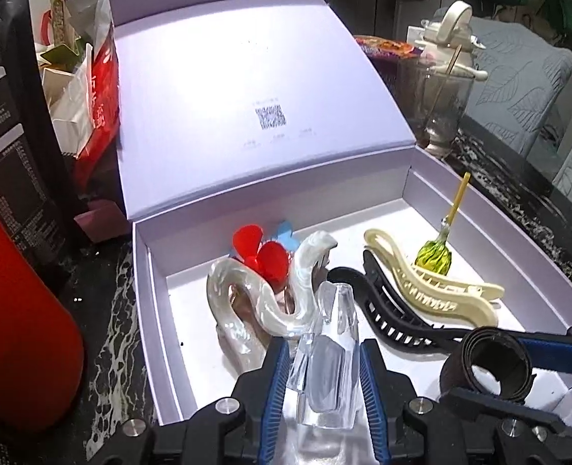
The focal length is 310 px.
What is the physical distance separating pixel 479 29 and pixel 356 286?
0.819m

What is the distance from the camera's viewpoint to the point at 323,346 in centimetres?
10.9

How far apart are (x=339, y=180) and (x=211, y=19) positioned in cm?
20.1

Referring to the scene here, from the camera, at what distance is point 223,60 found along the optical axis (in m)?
0.225

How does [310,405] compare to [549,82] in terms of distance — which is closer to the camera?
[310,405]

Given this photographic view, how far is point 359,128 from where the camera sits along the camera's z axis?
8.89 inches

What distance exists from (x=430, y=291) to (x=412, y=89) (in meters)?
0.221

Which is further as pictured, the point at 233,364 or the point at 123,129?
the point at 123,129

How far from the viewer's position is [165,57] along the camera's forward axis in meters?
0.218

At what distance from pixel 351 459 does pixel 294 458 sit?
0.097 feet

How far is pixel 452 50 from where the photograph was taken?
1.169ft

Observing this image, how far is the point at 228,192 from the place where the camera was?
0.644 feet

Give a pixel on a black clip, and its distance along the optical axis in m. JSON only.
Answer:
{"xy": [393, 313], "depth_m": 0.170}

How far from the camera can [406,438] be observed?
6.2cm

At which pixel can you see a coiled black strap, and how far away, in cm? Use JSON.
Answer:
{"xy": [490, 364], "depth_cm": 11.9}

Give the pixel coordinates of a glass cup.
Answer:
(441, 95)

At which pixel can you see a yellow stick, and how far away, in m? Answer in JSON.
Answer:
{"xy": [436, 255], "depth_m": 0.186}

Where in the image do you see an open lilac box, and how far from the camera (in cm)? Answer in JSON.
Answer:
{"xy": [160, 338], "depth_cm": 14.5}

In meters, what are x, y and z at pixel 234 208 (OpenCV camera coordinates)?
(-0.034, -0.016, 0.205)

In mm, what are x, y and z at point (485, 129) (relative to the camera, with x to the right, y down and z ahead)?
(314, -177, 409)

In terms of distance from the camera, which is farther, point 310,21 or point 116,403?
point 310,21

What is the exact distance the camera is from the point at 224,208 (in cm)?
20.2
